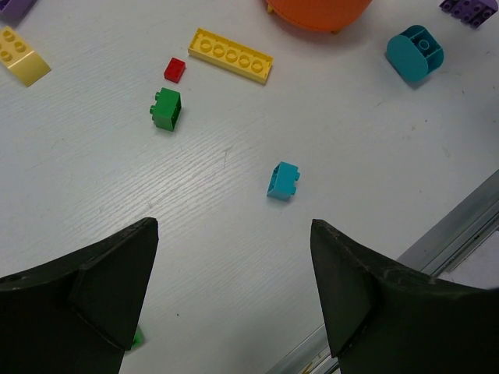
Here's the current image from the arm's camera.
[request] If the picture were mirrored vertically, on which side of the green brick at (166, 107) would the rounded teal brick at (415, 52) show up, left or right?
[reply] Right.
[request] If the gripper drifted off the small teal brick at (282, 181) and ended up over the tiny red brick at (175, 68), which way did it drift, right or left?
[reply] Left.
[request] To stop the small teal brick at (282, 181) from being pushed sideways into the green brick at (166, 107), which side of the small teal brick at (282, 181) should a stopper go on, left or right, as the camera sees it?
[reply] Left.
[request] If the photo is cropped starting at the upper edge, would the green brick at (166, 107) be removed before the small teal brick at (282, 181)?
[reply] Yes.
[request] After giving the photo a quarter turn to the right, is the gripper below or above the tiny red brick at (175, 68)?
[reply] Below.
